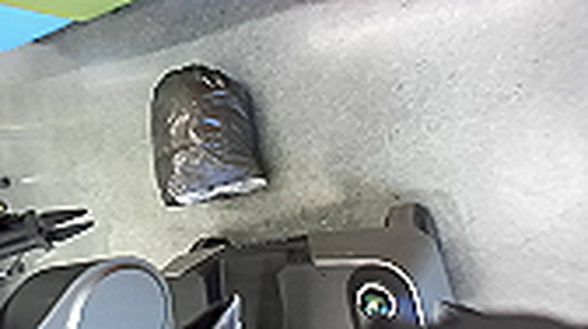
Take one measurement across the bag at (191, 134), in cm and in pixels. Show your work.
Physical size ≈ 23.3 cm
Edges: (154, 141), (254, 124)
Size in the image = √((254 - 154)² + (141 - 124)²) = 101 px
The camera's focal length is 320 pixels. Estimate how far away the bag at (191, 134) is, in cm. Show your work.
Distance from the camera = focal length × physical size / size in the image = 320 × 23.3 / 101 = 73.8 cm
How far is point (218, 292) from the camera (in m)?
0.673
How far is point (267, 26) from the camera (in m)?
0.791
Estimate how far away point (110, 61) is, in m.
1.135
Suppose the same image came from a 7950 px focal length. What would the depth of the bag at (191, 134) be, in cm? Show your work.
Distance from the camera = focal length × physical size / size in the image = 7950 × 23.3 / 101 = 1834.0 cm
